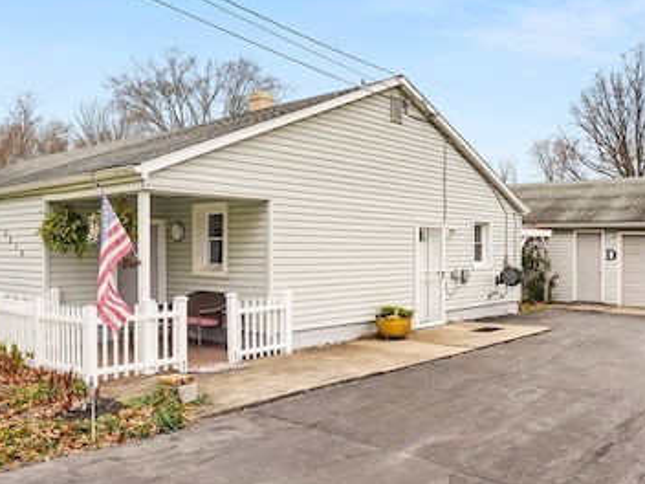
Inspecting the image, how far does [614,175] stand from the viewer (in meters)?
34.2

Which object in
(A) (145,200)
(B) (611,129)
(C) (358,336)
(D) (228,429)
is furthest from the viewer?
(B) (611,129)

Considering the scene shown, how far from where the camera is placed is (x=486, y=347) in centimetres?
1067

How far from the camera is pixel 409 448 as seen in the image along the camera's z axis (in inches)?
216

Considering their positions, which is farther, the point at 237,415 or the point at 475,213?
the point at 475,213

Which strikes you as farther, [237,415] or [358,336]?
[358,336]

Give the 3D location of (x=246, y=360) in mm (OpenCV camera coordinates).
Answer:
(-1128, 1812, 9439)

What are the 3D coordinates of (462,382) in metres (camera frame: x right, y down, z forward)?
(1.91, 1.90, 8.04)

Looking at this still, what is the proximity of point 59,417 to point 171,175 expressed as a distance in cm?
352

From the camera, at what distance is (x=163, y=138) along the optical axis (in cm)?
1373

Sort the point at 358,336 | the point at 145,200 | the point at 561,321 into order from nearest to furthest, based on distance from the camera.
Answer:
the point at 145,200 → the point at 358,336 → the point at 561,321

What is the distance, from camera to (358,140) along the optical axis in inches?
458

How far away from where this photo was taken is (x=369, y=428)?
20.1 ft

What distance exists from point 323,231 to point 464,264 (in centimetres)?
482

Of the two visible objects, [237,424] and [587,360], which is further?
[587,360]

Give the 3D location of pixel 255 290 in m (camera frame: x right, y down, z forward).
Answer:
(-1.08, 0.82, 10.34)

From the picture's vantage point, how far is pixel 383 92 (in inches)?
475

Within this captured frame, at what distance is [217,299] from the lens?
35.9 ft

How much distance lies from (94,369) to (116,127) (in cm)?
3385

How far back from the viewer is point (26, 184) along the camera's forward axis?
11.5m

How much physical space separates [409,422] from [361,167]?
6.38m

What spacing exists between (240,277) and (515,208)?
8595 mm

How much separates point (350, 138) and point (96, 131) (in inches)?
1235
